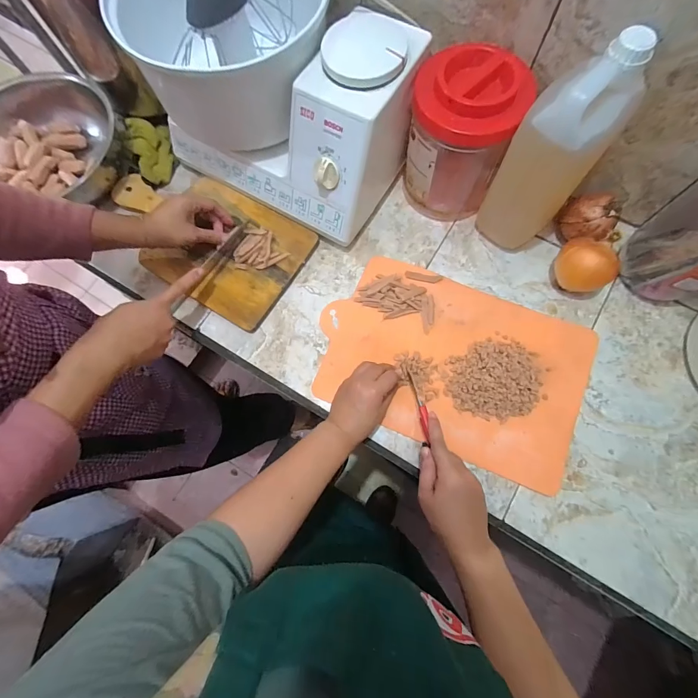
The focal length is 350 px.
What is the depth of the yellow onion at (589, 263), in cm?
49.9
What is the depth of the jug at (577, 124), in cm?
44.8
